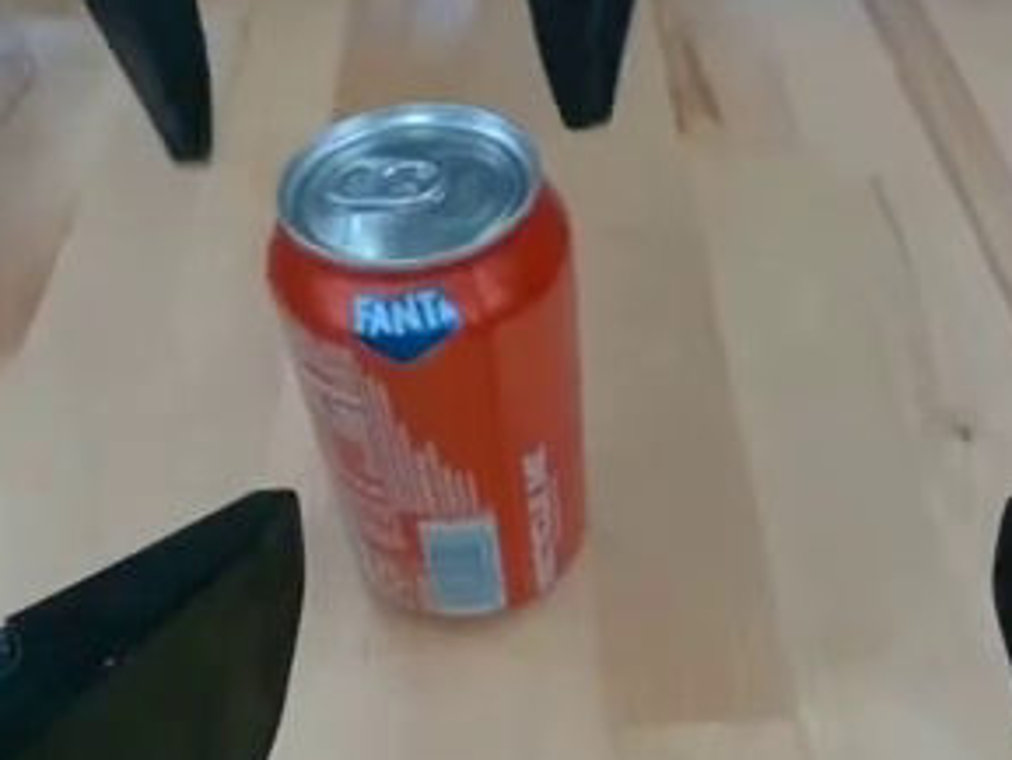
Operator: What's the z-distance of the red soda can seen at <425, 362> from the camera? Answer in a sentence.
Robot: The estimated depth of the red soda can seen at <425, 362> from the camera is 22.6 centimeters.
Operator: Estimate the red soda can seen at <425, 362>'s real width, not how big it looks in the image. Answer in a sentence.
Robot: The span of the red soda can seen at <425, 362> from edge to edge is 6.0 centimeters.
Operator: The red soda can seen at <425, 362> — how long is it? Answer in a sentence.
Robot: Measured along its longest side, the red soda can seen at <425, 362> is about 12.5 centimeters.
